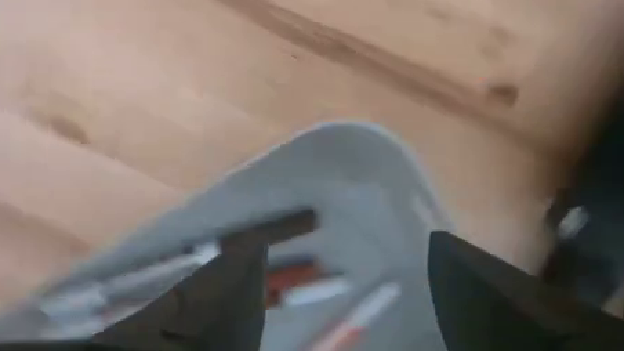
Is the spot at pixel [323, 154] less than 10 centimeters away from where the picture was taken?
no

What's the z-distance of the spot at pixel [247, 283] from the camera, in centimeters? No need to be exact.
8

Does the gap between the lens and the spot at pixel [200, 75] exceed 16 centimeters?
yes

what is distance of the spot at pixel [562, 219] to the camera
Measure in centimeters. No need to be exact.
20

For this image, determine the depth of the spot at pixel [95, 2]. Measure in centimeters. No need to be exact.
20

